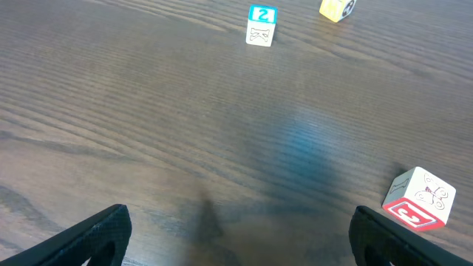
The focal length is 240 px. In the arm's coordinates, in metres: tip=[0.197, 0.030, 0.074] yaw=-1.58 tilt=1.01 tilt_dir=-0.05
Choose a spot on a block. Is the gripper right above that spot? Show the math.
Block: pixel (417, 202)
Going straight down, the gripper lands at: (228, 245)
Error right in the image ≈ 0.128 m
Error up in the image ≈ 0.025 m
Image right, in the arm's axes = (cos(yaw), sin(yaw)) = (cos(-1.58), sin(-1.58)) = (-0.009, -1.000)
Image up, in the arm's axes = (-sin(yaw), cos(yaw)) = (1.000, -0.009)
Move = error right × image right + error up × image up = 0.128 × (-0.009, -1.000) + 0.025 × (1.000, -0.009) = (0.024, -0.128) m
Target = tip + move = (0.197, 0.030) + (0.024, -0.128) = (0.221, -0.098) m
Length of the move = √(0.024² + (-0.128)²) = 0.130 m
Lined up (within 0.02 m)? 0.130 ≥ 0.02, so no
